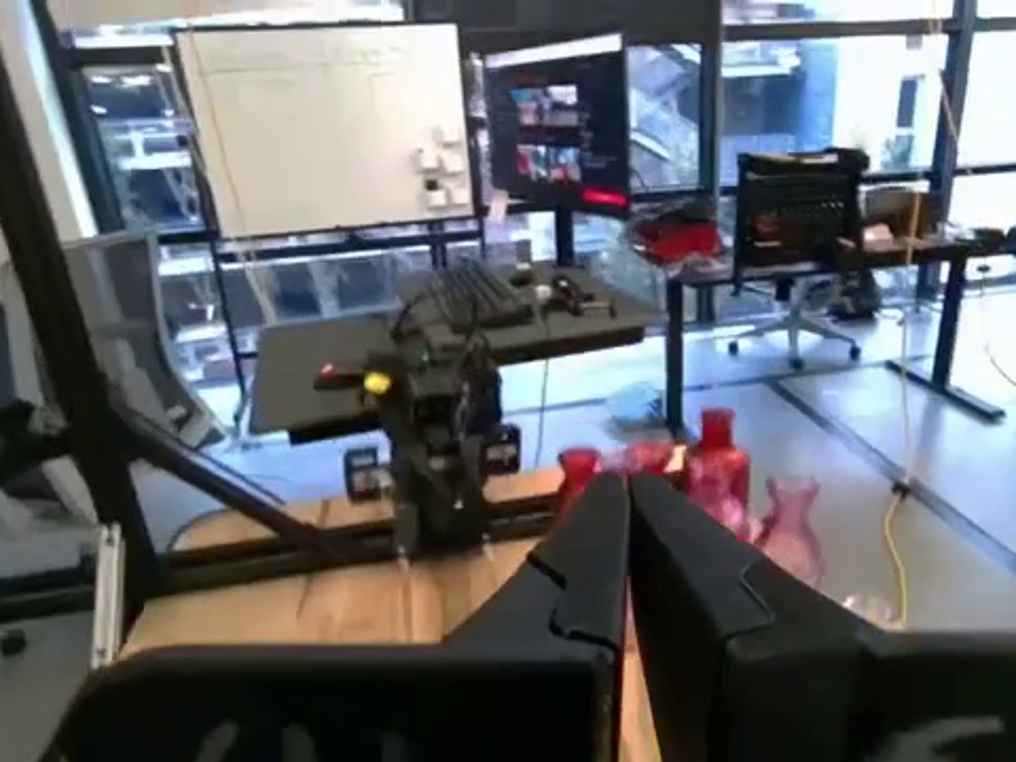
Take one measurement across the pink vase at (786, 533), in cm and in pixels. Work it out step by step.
Real size ≈ 4.3 cm
Edges: (756, 535), (813, 532)
Apparent size = sqrt((813 - 756)^2 + (535 - 532)^2) = 57 px
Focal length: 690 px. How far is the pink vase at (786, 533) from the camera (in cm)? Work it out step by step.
Depth = focal length * real size / apparent size = 690 * 4.3 / 57 = 52.1 cm
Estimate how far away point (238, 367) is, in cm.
356.5
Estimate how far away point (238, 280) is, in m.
3.531
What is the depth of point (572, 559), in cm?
7.3
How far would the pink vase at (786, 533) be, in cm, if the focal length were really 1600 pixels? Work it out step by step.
Depth = focal length * real size / apparent size = 1600 * 4.3 / 57 = 120.7 cm
